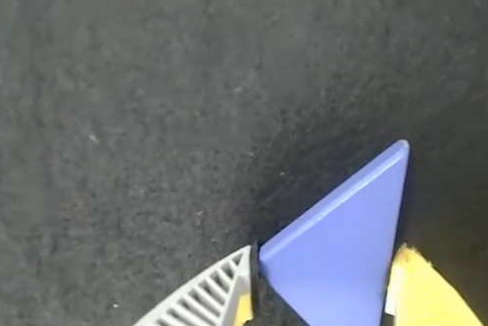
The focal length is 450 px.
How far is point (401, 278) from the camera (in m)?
0.113
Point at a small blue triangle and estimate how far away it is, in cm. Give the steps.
Position in the image: (327, 264)
Endpoints: (270, 240), (390, 261)
Size in pixels = sqrt((390 - 270)**2 + (261 - 240)**2) = 122 px
Physical size ~ 3.2 cm
Distance = focal length * physical size / size in pixels = 450 * 3.2 / 122 = 11.8 cm
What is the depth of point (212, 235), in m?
0.126
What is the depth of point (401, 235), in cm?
12.6
